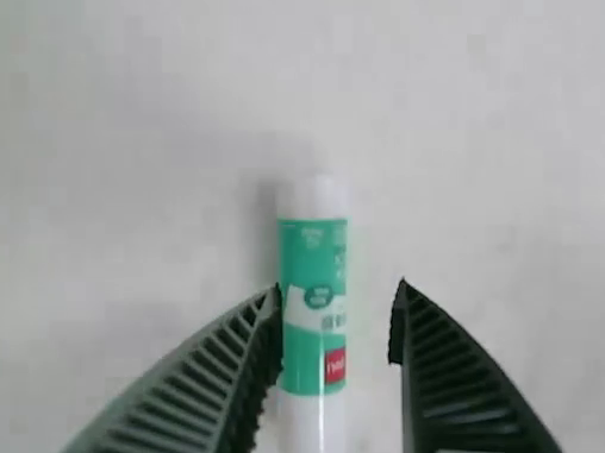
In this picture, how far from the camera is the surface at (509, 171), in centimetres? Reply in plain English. The surface at (509, 171) is at a depth of 17.8 cm.
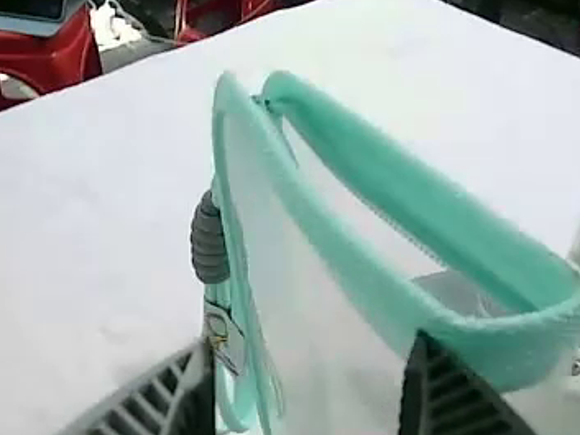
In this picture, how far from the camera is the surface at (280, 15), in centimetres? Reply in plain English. The surface at (280, 15) is at a depth of 73.8 cm.
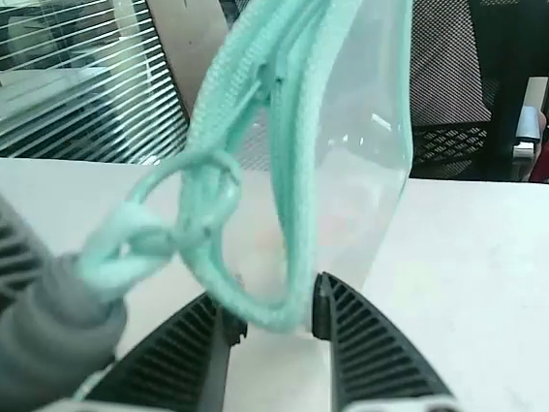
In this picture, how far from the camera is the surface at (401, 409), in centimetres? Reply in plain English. The surface at (401, 409) is at a depth of 7.7 cm.
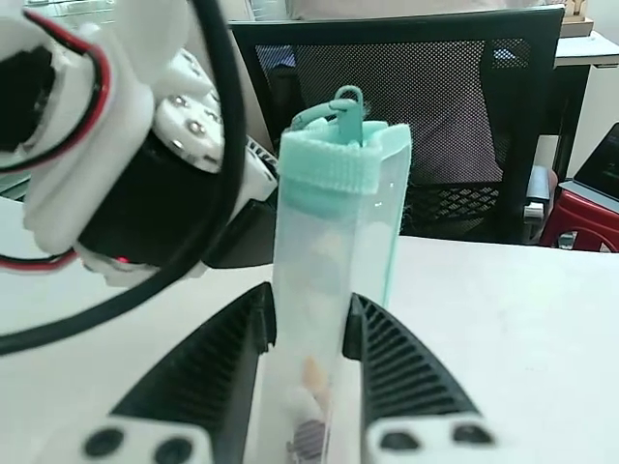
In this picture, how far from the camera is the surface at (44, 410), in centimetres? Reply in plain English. The surface at (44, 410) is at a depth of 32.5 cm.
